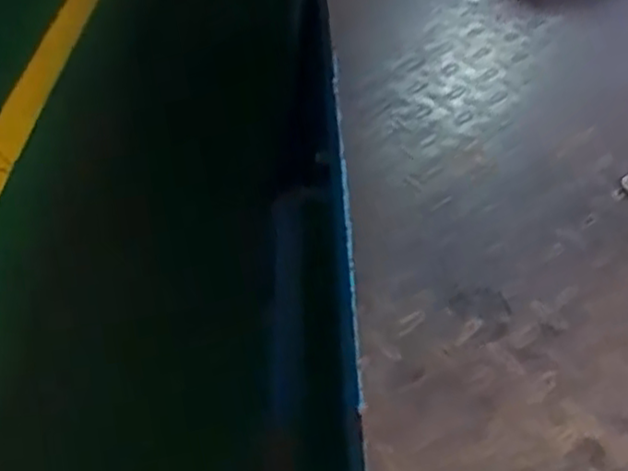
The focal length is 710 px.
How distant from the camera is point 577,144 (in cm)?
64.9

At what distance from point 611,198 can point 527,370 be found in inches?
8.16

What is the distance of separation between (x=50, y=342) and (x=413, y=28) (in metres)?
0.578

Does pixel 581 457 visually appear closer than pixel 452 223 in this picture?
Yes

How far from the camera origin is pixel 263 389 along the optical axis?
0.970 metres

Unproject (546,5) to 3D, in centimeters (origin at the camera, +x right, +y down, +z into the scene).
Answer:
(27.1, -27.0, 86.3)

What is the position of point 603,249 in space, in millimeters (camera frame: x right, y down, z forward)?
(216, 11, 552)

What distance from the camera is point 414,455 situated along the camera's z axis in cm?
39.6

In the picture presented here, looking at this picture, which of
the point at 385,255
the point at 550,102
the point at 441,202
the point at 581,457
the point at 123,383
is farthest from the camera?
the point at 123,383

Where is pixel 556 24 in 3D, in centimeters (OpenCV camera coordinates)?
(27.4, -24.0, 83.4)

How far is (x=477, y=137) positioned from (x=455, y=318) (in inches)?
8.81

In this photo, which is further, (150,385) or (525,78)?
(150,385)

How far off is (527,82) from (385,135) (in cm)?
19.0

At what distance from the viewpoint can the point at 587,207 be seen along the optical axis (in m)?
0.582

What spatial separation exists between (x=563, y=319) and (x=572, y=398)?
66mm

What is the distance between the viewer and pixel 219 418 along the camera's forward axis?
0.963 metres

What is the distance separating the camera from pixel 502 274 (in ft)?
1.694

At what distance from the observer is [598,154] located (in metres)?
0.633

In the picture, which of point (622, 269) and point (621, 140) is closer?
point (622, 269)

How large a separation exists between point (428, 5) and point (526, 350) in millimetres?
560

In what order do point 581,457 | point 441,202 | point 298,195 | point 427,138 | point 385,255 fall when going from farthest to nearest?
point 298,195 → point 427,138 → point 441,202 → point 385,255 → point 581,457

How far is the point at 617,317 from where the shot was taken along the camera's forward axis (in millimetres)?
501

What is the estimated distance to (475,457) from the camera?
15.87 inches
